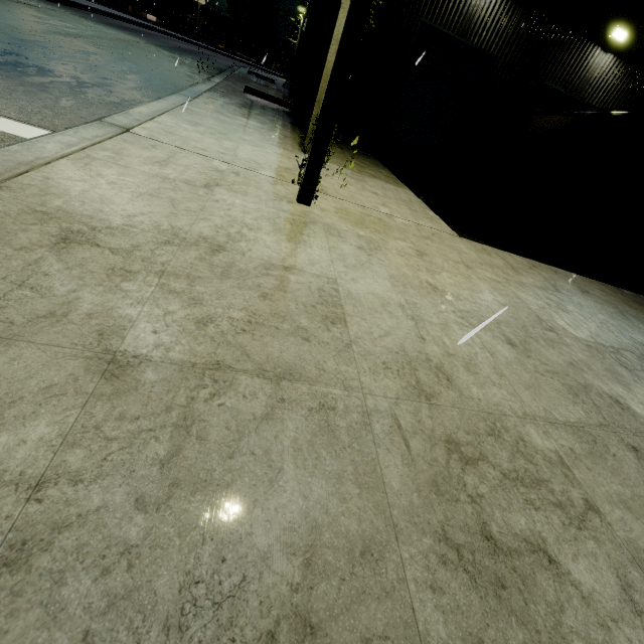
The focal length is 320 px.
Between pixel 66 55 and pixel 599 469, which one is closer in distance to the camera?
pixel 599 469

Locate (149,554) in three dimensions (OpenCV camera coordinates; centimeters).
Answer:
(-52, 71, 98)

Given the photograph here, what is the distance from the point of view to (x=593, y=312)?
14.7 ft

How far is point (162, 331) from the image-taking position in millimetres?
1684

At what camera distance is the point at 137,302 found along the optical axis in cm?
179

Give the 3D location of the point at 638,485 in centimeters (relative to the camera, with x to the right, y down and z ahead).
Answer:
(191, 99, 195)

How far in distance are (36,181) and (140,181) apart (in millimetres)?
791

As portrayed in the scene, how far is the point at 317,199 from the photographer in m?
4.28

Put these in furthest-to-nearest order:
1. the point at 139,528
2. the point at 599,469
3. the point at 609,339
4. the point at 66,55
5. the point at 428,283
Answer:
the point at 66,55
the point at 609,339
the point at 428,283
the point at 599,469
the point at 139,528

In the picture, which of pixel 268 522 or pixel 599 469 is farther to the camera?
pixel 599 469

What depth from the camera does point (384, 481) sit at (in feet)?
4.66

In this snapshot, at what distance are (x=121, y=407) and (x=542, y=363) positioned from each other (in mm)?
3100

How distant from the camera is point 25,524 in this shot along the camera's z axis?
940mm

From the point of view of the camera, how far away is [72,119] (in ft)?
14.9

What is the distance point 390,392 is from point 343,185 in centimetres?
429

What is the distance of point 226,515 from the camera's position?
1.12 metres

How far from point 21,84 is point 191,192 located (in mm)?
4573

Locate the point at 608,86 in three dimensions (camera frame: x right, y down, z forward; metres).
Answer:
(10.29, -8.48, 11.58)

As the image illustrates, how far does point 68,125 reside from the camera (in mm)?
4312

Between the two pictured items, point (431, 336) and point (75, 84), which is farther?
point (75, 84)

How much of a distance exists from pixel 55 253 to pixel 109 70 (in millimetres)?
9611

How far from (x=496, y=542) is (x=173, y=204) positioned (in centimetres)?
324

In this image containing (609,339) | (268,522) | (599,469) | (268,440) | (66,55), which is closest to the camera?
(268,522)
